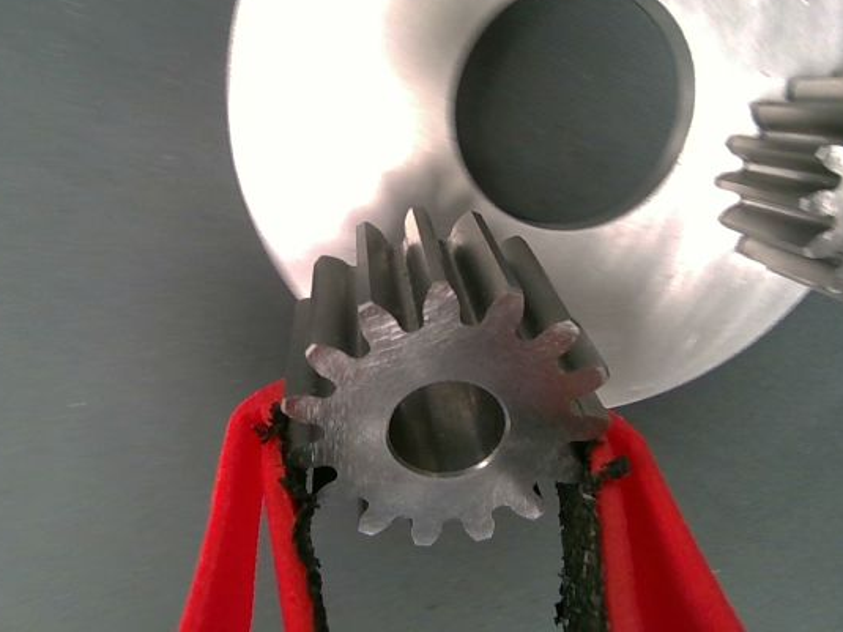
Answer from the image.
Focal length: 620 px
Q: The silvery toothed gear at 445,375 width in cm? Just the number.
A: 3.8
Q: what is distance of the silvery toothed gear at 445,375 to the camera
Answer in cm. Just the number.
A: 7.5
